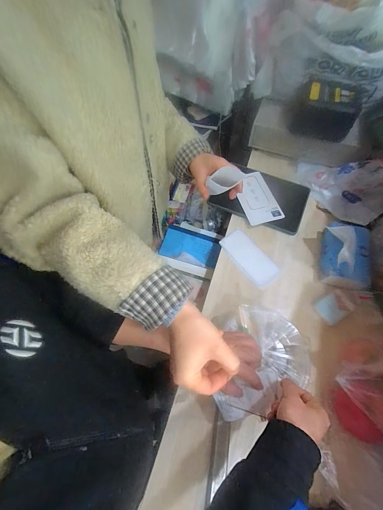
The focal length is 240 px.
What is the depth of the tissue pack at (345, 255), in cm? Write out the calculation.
Endpoints: (345, 223), (345, 287)
Physical size ≈ 15.3 cm
Apparent size = 287 - 223 = 64 px
Distance = focal length · physical size / apparent size = 240 · 15.3 / 64 = 57.4 cm
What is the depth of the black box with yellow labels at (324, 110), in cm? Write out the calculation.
Endpoints: (287, 109), (361, 109)
Physical size ≈ 20.1 cm
Apparent size = 361 - 287 = 74 px
Distance = focal length · physical size / apparent size = 240 · 20.1 / 74 = 65.2 cm
